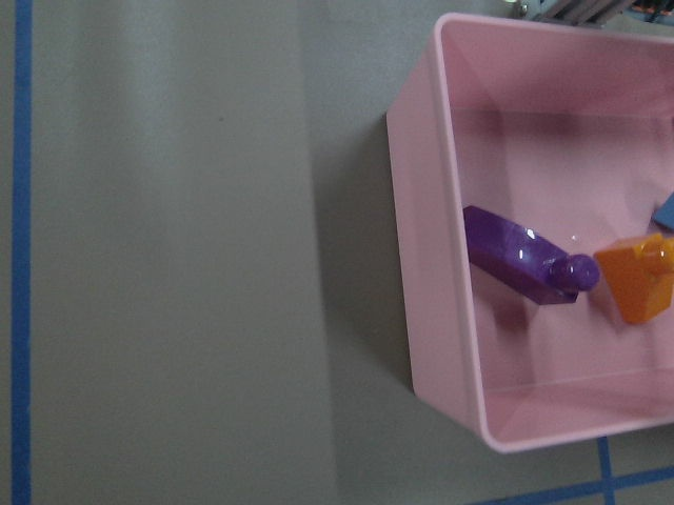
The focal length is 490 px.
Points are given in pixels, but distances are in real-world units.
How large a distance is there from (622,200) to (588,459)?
212 mm

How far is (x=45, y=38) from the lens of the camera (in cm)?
32.0

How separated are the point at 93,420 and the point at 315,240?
18.1cm

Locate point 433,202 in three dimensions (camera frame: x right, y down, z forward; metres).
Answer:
(0.058, -0.032, 0.294)

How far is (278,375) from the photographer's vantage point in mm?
330

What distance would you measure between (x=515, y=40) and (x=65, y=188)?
0.294 meters

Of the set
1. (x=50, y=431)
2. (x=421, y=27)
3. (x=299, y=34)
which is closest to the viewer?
(x=50, y=431)

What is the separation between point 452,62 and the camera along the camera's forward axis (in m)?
0.320

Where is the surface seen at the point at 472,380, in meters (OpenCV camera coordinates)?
(0.070, 0.065, 0.254)

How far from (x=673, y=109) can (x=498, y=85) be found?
0.574 ft

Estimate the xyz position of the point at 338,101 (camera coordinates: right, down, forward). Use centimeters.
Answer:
(0.1, -11.7, 37.1)

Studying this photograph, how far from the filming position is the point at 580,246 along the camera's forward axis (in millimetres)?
392

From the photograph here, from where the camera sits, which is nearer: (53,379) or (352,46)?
(53,379)

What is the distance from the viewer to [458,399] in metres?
0.272

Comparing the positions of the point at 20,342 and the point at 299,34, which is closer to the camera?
the point at 20,342

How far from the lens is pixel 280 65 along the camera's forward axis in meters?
0.362

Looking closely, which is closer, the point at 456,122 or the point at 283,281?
the point at 283,281

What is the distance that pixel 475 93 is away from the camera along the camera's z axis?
0.361 metres

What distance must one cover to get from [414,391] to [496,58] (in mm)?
233

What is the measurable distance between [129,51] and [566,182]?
1.126 ft

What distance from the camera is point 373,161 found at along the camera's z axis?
0.372 metres

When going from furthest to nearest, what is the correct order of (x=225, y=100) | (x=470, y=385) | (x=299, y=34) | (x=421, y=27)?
(x=421, y=27)
(x=299, y=34)
(x=225, y=100)
(x=470, y=385)

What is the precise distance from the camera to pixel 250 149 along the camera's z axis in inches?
13.66
